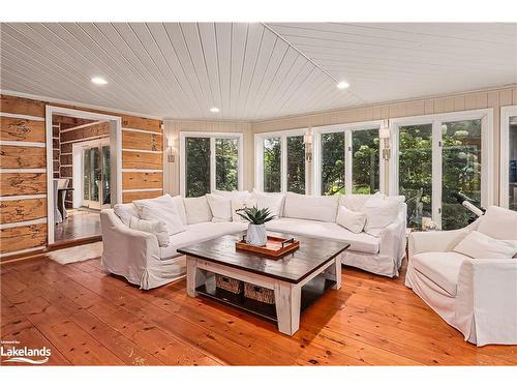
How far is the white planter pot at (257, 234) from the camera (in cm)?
272.1
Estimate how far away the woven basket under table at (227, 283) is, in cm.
267.4
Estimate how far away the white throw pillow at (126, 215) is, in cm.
326.1
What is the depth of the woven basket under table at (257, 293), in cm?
246.5
